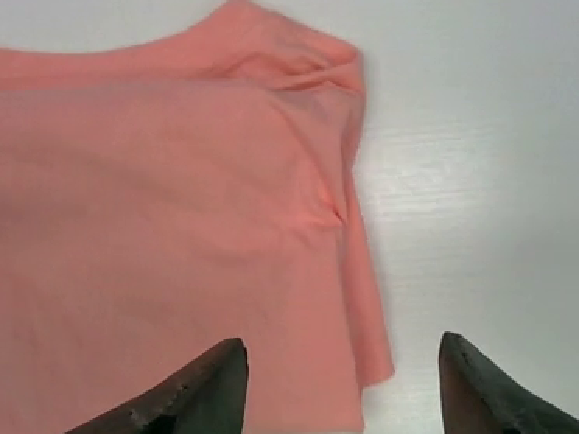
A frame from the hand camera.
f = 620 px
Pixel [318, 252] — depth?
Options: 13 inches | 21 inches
13 inches
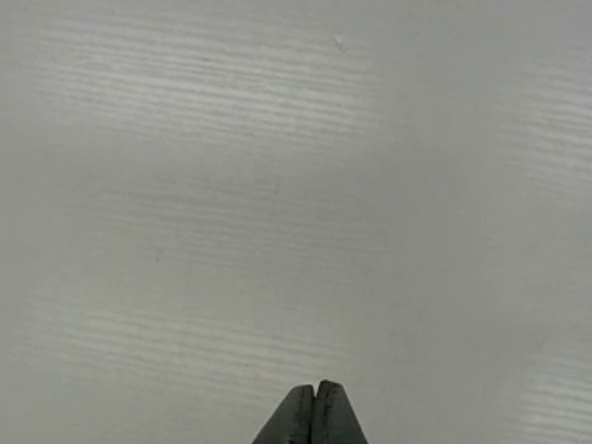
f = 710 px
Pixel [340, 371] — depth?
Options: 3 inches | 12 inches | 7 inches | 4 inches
12 inches
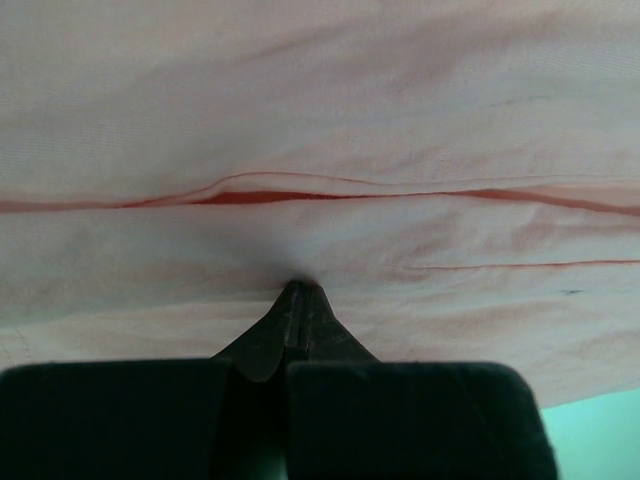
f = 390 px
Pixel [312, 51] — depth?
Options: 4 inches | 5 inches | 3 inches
4 inches
